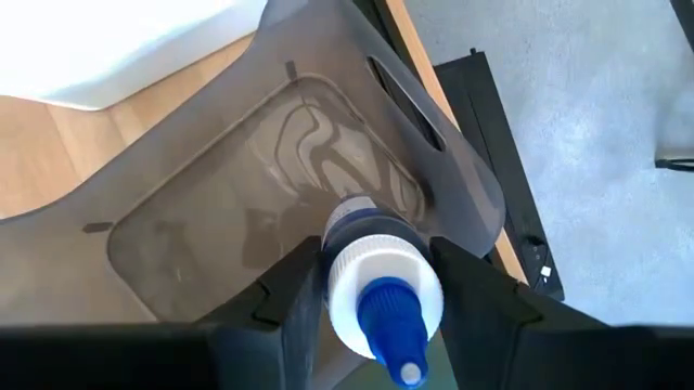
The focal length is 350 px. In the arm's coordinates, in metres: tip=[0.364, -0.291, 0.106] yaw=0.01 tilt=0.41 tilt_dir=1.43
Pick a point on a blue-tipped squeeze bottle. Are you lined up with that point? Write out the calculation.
Blue-tipped squeeze bottle: pixel (382, 291)
Where the gripper would land: (379, 252)
Offset right in the image ≈ -0.004 m
Offset up in the image ≈ -0.006 m
Image right, in the arm's axes = (cos(yaw), sin(yaw)) = (cos(0.01), sin(0.01)) = (1.000, 0.010)
Image up, in the arm's axes = (-sin(yaw), cos(yaw)) = (-0.010, 1.000)
Move = offset right × image right + offset up × image up = -0.004 × (1.000, 0.010) + (-0.006) × (-0.010, 1.000) = (-0.004, -0.006) m
Goal = tip + move = (0.364, -0.291) + (-0.004, -0.006) = (0.360, -0.297) m
Distance to move = √((-0.004)² + (-0.006)²) = 0.007 m
Lined up (within 0.02 m)? 0.007 < 0.02, so yes
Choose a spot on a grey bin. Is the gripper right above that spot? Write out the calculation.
Grey bin: pixel (227, 206)
Where the gripper would land: (379, 252)
Offset right in the image ≈ -0.078 m
Offset up in the image ≈ 0.015 m
Image right, in the arm's axes = (cos(yaw), sin(yaw)) = (cos(0.01), sin(0.01)) = (1.000, 0.010)
Image up, in the arm's axes = (-sin(yaw), cos(yaw)) = (-0.010, 1.000)
Move = offset right × image right + offset up × image up = -0.078 × (1.000, 0.010) + 0.015 × (-0.010, 1.000) = (-0.078, 0.014) m
Goal = tip + move = (0.364, -0.291) + (-0.078, 0.014) = (0.286, -0.277) m
Distance to move = √((-0.078)² + 0.014²) = 0.079 m
Lined up (within 0.02 m)? 0.079 ≥ 0.02, so no
